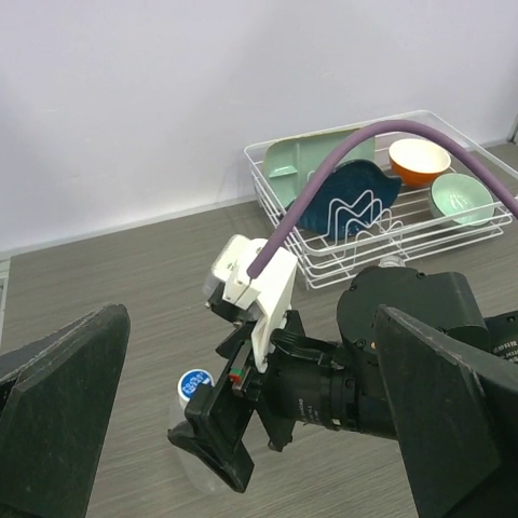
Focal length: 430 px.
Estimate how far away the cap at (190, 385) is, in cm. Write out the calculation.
Physical size ≈ 2.8 cm
Edges: (178, 394), (208, 372)
Apparent size = √((208 - 178)² + (394 - 372)²) = 37 px
Depth = focal length × physical size / apparent size = 430 × 2.8 / 37 = 32.5 cm
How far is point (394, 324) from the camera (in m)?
0.129
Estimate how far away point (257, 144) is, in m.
0.798
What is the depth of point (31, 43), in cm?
58.9
